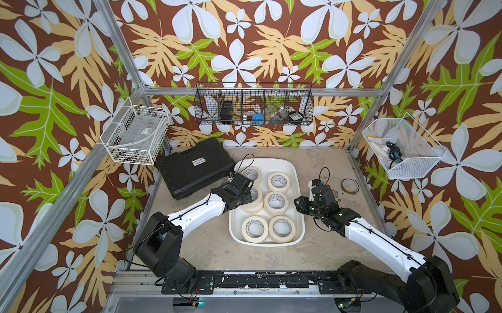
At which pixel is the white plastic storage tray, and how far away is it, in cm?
(274, 217), 86.8 cm
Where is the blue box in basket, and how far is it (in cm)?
(258, 118), 96.9 cm
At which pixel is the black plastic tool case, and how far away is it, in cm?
(191, 169), 105.1 cm
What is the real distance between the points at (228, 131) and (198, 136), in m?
0.202
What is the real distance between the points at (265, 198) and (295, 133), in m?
0.499
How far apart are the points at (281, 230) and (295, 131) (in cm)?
61.0
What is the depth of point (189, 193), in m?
0.973
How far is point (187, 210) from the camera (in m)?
0.510
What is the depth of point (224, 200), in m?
0.607
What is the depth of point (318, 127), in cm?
115.9
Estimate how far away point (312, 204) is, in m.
0.733
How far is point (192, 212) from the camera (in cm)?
52.0
